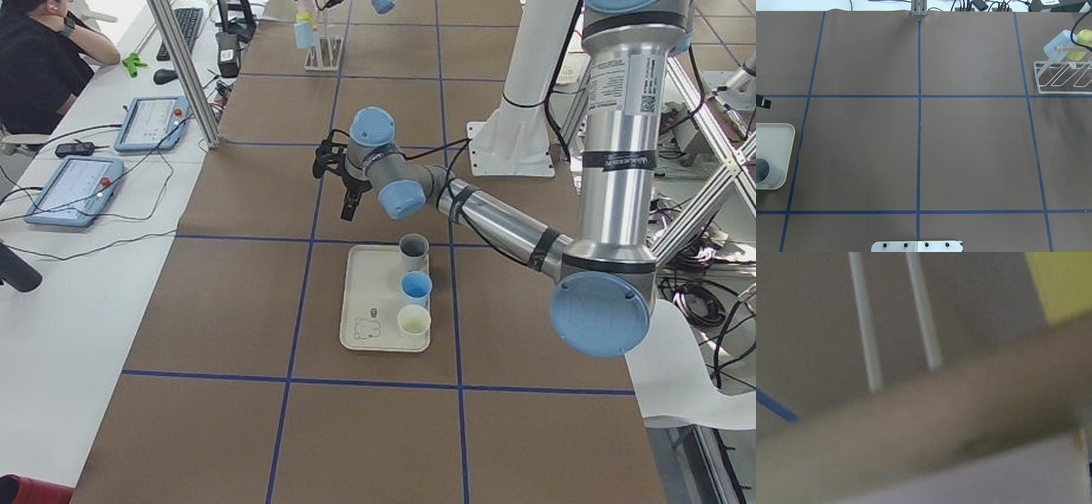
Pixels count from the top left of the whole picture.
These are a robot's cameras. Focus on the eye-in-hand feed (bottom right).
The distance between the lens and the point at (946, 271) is 0.299 metres.
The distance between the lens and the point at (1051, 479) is 0.100 metres.
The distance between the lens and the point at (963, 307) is 0.322 metres.
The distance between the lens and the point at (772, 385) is 0.371 metres.
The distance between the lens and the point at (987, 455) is 0.075 metres.
